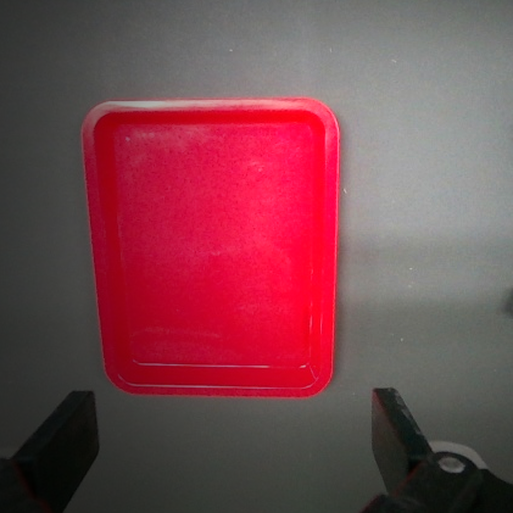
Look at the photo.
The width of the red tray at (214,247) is 0.270 m.
